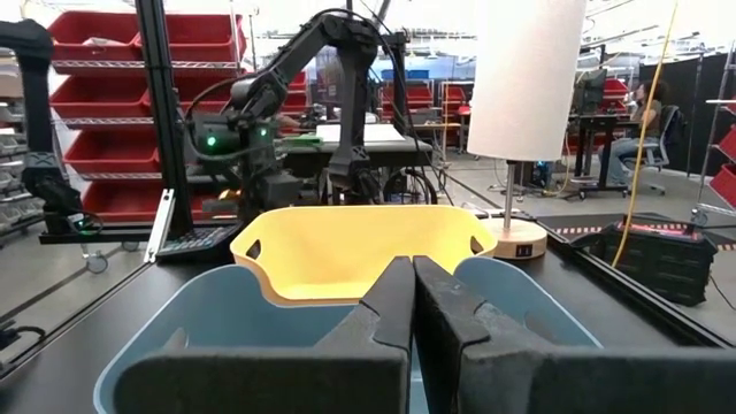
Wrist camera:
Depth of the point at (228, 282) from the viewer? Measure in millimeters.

329

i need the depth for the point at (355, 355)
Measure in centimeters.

3.5

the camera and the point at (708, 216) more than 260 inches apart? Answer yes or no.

No

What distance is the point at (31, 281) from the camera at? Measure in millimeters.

2503

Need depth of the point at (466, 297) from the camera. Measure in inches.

3.0

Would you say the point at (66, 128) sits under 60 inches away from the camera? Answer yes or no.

No

